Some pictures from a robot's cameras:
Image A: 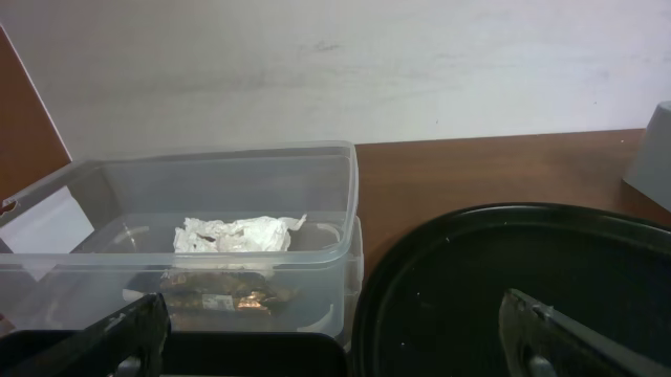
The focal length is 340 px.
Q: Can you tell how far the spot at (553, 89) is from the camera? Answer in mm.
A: 569 millimetres
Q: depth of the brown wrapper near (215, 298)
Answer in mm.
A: 243 millimetres
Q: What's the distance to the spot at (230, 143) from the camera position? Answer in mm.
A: 636 millimetres
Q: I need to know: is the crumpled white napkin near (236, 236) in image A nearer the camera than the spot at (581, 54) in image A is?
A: Yes
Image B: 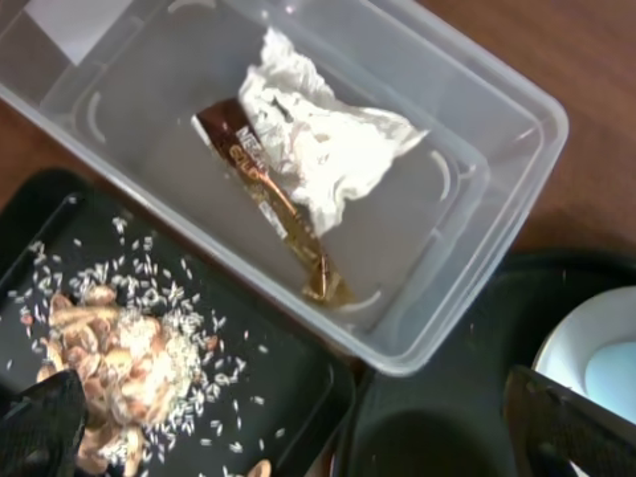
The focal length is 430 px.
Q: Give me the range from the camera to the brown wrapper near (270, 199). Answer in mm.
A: 307 millimetres
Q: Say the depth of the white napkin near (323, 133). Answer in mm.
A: 310 millimetres
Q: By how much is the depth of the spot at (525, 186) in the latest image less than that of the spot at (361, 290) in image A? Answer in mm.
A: 45 millimetres
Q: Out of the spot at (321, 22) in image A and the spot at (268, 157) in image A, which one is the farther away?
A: The spot at (321, 22) in image A
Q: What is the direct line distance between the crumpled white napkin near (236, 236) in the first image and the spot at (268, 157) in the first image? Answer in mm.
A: 94 millimetres
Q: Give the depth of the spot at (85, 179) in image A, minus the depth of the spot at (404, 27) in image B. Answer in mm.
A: 117 millimetres
